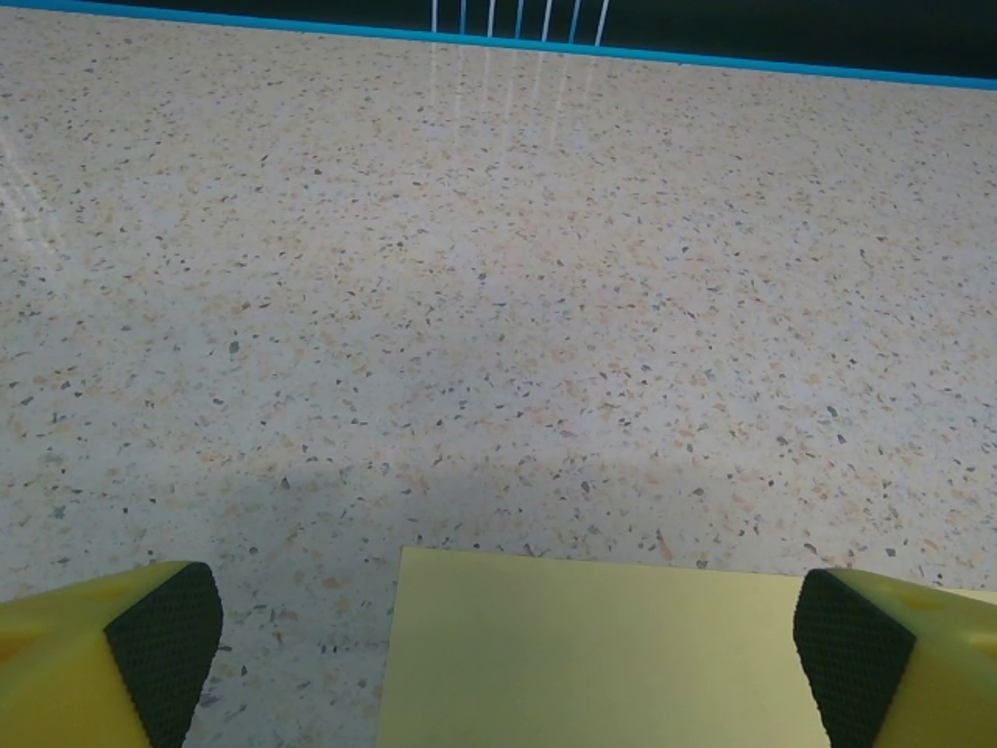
What is the distance that the fingertips are from the paper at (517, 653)?
A. 7.2 centimeters
B. 4.5 centimeters
A.
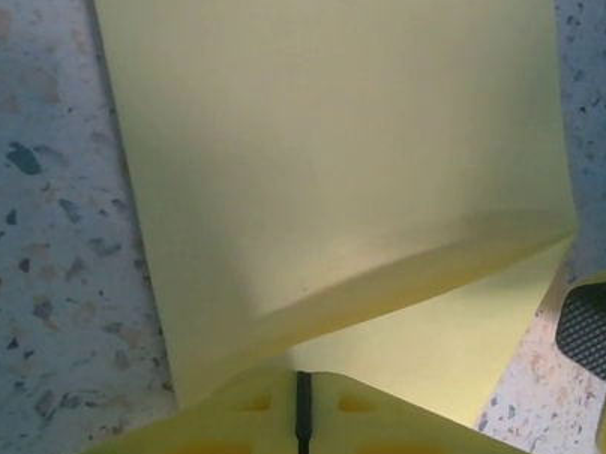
What is the distance that the fingertips are from the paper sheet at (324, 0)?
A. 12.1 centimeters
B. 2.1 centimeters
C. 3.7 centimeters
D. 6.7 centimeters
D.
